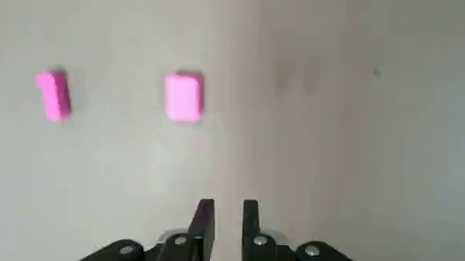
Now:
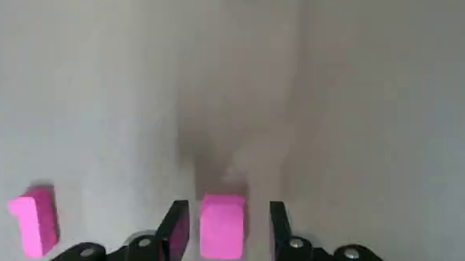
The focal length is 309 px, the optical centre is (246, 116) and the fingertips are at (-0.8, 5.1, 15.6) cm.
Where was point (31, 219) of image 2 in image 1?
[51, 91]
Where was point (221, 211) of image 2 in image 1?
[180, 86]
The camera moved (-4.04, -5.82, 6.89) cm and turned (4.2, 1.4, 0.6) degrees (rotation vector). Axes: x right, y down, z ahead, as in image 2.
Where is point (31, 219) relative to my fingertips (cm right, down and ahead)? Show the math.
Match in image 1: (51, 91)
Lens distortion: small
Without the rotation = (51, 91) rotated by (-4.2, -1.4, -0.6) degrees = (41, 116)
Shift in y = 116 - 219 = -103 px
Pixels from centre = 116 - 116 = 0 px
Depth = (focal length · move down - pixels from centre · move ahead) / shift = (309 · (-5.82) - 0 · 6.89) / (-103) = (-1798.38 - 0) / (-103) = -1798.38 / (-103) = 17.5 cm
Right of the camera ≈ -12.4 cm
Down from the camera ≈ 5.9 cm
Offset = (right, down, depth) - fingertips = (-12.4, 5.9, 17.5) - (-0.8, 5.1, 15.6) = (-11.6, 0.8, 1.9) cm
Would closing now pinch that exact spot? no
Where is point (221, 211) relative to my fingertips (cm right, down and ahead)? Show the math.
Match in image 1: (180, 86)
Lens distortion: small
Without the rotation = (180, 86) rotated by (-4.2, -1.4, -0.6) degrees = (172, 109)
Shift in y = 109 - 211 = -102 px
Pixels from centre = 109 - 116 = -7 px
Depth = (focal length · move down - pixels from centre · move ahead) / shift = (309 · (-5.82) - (-7) · 6.89) / (-102) = (-1798.38 - (-48.23)) / (-102) = -1750.15 / (-102) = 17.2 cm
Right of the camera = (x - centre x) · depth / focal length = (221 - 246) · 17.2 / 309 = -1.4 cm
Down from the camera = (y - centre y) · depth / focal length = (211 - 116) · 17.2 / 309 = 5.3 cm
Offset = (right, down, depth) - fingertips = (-1.4, 5.3, 17.2) - (-0.8, 5.1, 15.6) = (-0.6, 0.2, 1.6) cm
Would closing now pinch that exact spot? no
